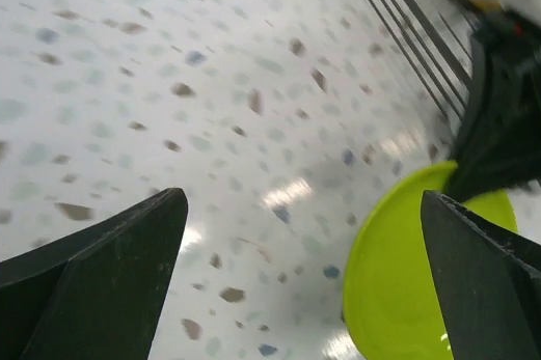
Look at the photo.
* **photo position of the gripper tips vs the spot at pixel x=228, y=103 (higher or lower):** Lower
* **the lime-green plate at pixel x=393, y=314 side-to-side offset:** Right: 56 mm
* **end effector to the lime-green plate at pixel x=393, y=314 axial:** 10 mm
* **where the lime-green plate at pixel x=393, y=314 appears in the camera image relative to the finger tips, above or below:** Below
